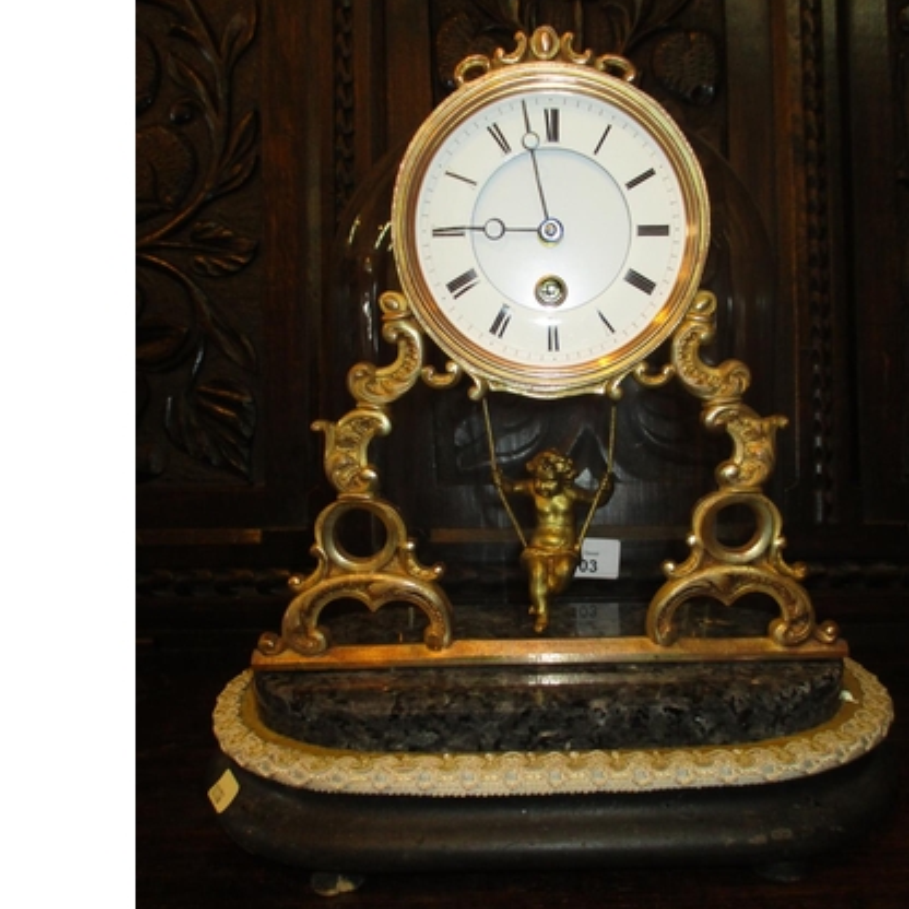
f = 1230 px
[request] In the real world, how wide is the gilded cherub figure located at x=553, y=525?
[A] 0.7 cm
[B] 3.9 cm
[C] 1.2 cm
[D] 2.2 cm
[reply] [B]
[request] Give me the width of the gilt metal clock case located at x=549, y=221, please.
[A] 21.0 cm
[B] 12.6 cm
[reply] [B]
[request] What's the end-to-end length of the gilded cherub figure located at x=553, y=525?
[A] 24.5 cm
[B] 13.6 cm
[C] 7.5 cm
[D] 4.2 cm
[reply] [C]
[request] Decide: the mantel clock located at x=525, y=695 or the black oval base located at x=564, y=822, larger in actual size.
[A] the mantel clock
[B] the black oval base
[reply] [A]
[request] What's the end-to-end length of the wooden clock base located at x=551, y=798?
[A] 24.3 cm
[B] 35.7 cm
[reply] [A]
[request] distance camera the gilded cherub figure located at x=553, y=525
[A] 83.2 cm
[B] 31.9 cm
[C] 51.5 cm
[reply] [C]
